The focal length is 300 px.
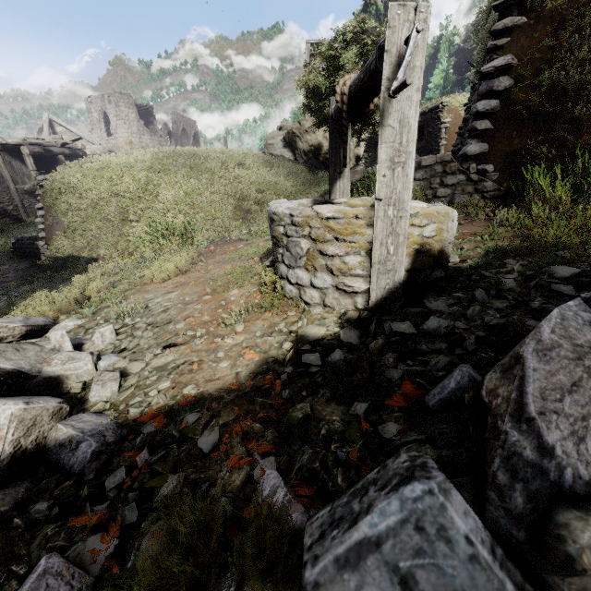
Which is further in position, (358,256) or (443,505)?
(358,256)

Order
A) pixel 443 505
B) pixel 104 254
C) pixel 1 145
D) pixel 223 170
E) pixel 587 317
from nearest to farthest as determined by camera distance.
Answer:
1. pixel 443 505
2. pixel 587 317
3. pixel 104 254
4. pixel 223 170
5. pixel 1 145

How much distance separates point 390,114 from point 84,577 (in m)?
3.03

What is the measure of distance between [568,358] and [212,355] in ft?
7.42

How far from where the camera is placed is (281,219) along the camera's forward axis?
2.85 m

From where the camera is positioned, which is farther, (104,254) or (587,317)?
(104,254)

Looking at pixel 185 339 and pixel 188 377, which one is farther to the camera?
pixel 185 339

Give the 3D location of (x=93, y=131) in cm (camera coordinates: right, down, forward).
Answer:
(-2403, -1952, 3519)

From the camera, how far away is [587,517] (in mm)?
808

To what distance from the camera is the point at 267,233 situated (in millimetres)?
6145

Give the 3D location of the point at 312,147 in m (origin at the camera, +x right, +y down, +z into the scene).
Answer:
(1.46, -12.65, 25.22)

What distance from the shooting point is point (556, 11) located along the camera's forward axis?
157 inches

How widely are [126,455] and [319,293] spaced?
6.13 feet

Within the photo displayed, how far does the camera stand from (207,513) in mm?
1233

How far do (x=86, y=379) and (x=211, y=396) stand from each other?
54.4 inches

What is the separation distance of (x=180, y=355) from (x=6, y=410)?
1.15 metres

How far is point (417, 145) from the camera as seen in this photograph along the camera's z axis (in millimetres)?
17656

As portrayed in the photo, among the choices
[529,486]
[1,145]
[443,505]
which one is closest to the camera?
[443,505]

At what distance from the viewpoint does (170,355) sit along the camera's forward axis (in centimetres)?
268

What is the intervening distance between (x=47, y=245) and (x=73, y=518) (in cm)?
1394

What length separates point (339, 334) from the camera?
238 cm

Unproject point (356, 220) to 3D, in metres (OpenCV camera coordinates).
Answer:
(0.50, -0.61, 2.41)

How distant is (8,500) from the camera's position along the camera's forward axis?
5.40 ft
